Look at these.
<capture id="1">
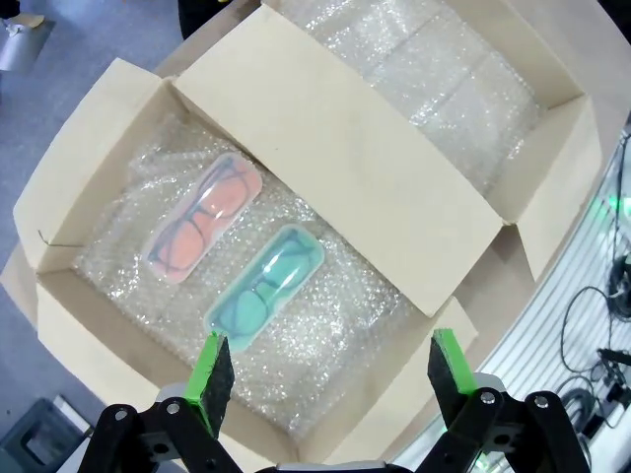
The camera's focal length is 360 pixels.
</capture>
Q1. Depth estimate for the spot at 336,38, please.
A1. 40.4 centimetres

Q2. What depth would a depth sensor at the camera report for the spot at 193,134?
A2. 40.1 centimetres

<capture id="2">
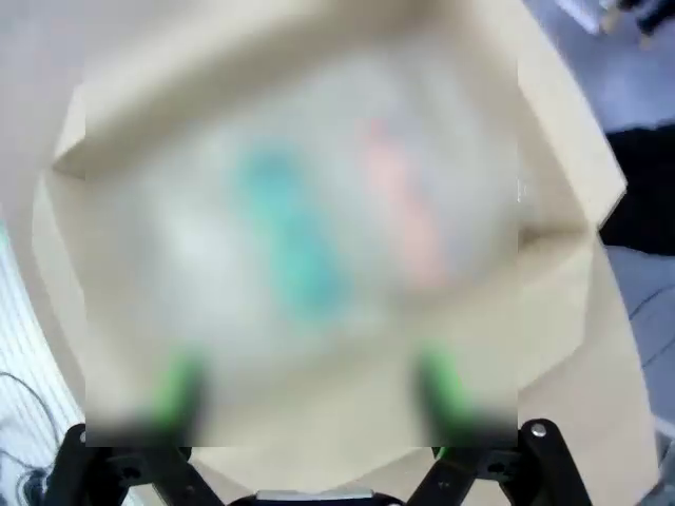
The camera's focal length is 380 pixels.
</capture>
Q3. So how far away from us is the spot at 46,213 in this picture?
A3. 23.0 centimetres

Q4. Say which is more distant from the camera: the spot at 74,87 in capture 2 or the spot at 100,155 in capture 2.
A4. the spot at 74,87 in capture 2

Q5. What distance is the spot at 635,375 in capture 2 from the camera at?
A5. 34.5 centimetres

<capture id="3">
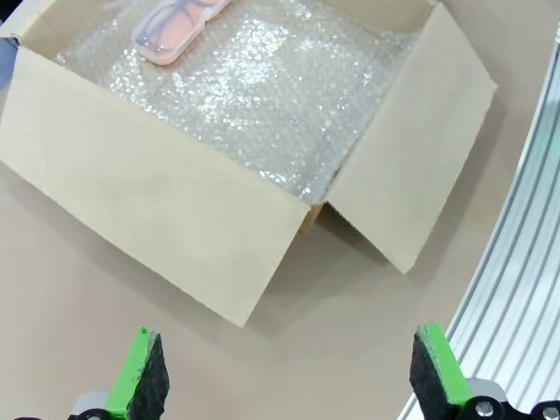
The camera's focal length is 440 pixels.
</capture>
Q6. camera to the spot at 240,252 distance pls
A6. 36.5 centimetres

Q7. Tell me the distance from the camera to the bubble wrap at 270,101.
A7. 46.2 centimetres

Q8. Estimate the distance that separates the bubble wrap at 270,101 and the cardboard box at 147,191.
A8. 16.9 centimetres

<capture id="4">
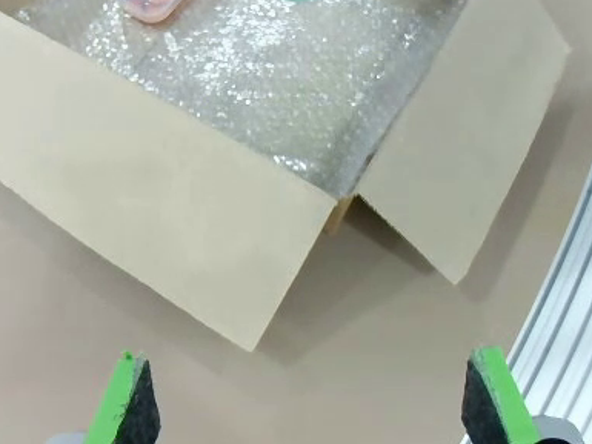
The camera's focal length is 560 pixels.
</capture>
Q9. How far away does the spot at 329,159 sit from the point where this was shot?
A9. 43.8 centimetres

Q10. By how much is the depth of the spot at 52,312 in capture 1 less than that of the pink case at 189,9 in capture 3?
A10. 16.8 centimetres

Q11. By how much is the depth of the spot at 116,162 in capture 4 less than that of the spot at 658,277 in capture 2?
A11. 82.9 centimetres

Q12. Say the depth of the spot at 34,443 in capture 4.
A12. 39.9 centimetres

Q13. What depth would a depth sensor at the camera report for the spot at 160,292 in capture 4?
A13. 39.6 centimetres

